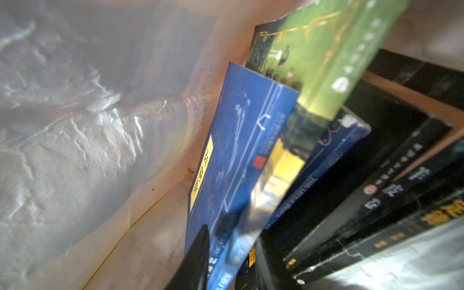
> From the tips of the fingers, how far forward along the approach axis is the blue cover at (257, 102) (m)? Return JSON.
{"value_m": 0.026}
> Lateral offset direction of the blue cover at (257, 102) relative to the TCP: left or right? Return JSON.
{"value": "right"}
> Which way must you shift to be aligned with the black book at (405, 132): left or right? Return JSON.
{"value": "right"}
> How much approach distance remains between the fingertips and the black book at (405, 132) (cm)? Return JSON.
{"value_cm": 1.8}
